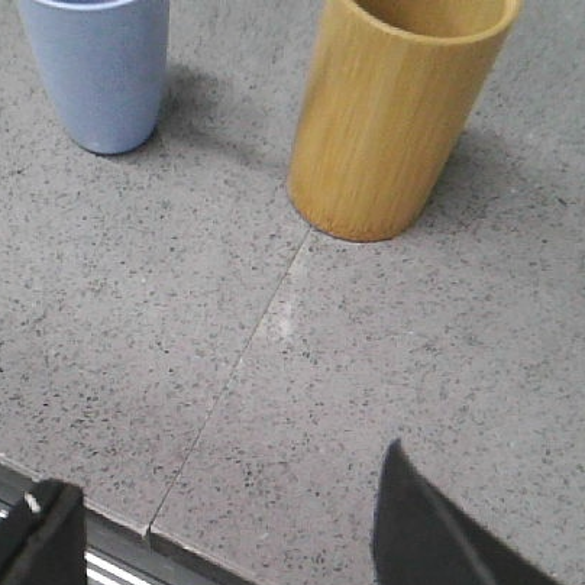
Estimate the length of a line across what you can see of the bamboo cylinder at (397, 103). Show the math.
Real size ≈ 7.6 cm
Edges: (313, 62), (458, 133)
Apparent size = √((458 − 313)² + (133 − 62)²) = 161 px
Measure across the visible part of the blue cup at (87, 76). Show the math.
Real size ≈ 6.5 cm
Edges: (41, 76), (164, 76)
Apparent size = 164 − 41 = 123 px
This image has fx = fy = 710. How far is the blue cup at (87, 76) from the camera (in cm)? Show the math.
Depth = focal length × real size / apparent size = 710 × 6.5 / 123 = 37.5 cm
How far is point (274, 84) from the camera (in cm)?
46.0
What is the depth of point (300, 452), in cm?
33.4
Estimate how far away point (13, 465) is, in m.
0.325
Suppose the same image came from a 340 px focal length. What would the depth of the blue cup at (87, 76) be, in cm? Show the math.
Depth = focal length × real size / apparent size = 340 × 6.5 / 123 = 18.0 cm
